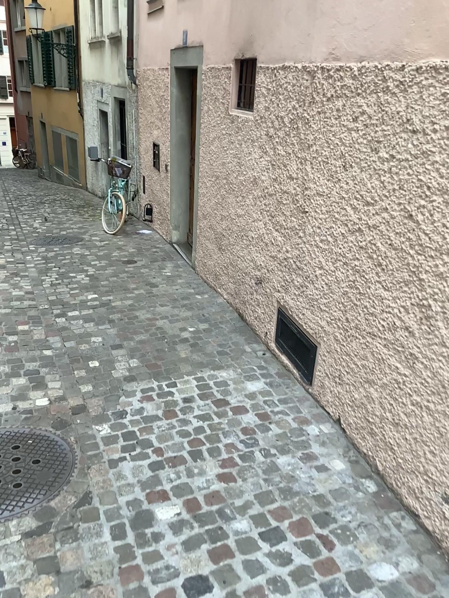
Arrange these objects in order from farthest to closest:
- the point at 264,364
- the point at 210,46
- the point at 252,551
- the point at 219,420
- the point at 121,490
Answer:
the point at 210,46, the point at 264,364, the point at 219,420, the point at 121,490, the point at 252,551

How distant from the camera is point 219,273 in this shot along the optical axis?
4.68 m

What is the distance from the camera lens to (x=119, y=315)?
4250 millimetres

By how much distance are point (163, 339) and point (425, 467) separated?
2.23 metres

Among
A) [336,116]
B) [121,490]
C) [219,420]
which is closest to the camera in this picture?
[121,490]

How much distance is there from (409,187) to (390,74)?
0.50 meters

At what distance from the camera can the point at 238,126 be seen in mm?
3949

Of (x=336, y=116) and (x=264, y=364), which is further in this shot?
(x=264, y=364)

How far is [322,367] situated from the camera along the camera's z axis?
290 centimetres

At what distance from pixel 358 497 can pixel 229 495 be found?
0.58m

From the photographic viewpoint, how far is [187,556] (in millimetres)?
1893

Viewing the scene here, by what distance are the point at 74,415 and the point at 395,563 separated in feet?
5.78

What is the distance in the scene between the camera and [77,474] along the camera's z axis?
2.32 metres

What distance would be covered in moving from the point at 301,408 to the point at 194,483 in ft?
2.95

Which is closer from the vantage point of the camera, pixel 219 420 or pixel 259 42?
pixel 219 420

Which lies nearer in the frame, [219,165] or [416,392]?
[416,392]

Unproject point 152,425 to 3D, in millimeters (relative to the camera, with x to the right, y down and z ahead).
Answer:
(-392, 728, 2719)

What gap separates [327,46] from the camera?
2605mm

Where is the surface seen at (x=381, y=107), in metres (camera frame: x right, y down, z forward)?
(0.70, -0.82, 2.19)

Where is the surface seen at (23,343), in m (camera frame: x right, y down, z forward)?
(-1.47, 0.37, 3.65)

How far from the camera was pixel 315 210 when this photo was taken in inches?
112

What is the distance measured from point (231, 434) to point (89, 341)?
1.57m

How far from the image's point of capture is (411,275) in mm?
2053
